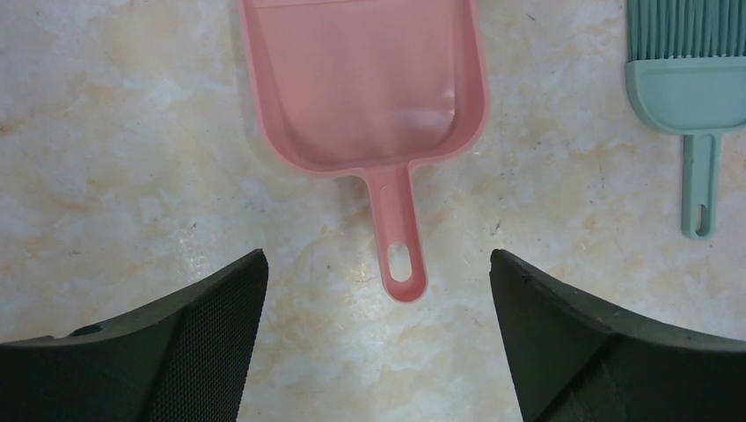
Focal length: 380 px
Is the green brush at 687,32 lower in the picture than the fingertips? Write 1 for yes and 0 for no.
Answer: 0.
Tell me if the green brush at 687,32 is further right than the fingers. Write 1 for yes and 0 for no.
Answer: 1
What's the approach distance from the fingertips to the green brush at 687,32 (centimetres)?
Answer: 18.9 centimetres forward.
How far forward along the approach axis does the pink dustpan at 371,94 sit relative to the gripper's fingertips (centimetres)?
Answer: Roughly 13.8 centimetres ahead of the tips.
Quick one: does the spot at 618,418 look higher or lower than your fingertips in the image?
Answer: The spot at 618,418 is lower in the image.
